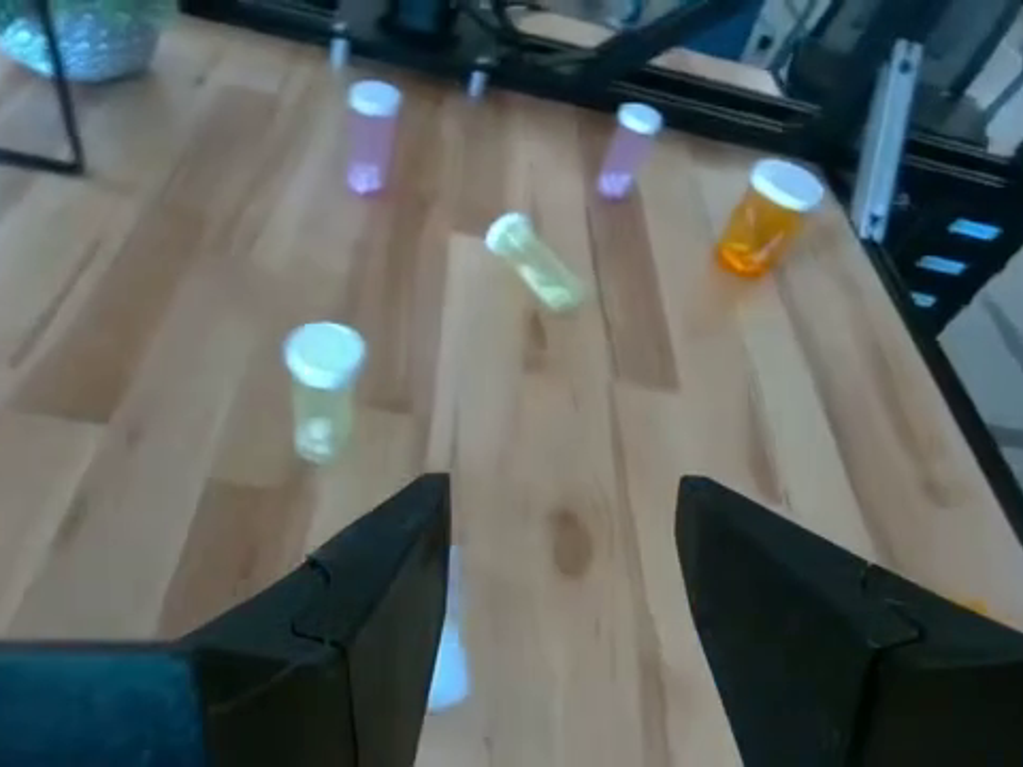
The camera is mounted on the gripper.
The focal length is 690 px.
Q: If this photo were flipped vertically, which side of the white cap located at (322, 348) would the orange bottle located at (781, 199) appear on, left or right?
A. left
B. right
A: B
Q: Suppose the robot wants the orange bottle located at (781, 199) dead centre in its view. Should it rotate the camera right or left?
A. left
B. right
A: B
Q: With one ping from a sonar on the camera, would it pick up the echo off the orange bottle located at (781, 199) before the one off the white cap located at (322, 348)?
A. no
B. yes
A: A
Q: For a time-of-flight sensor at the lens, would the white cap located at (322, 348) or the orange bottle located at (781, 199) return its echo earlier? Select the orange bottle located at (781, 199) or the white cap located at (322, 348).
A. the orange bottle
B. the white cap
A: B
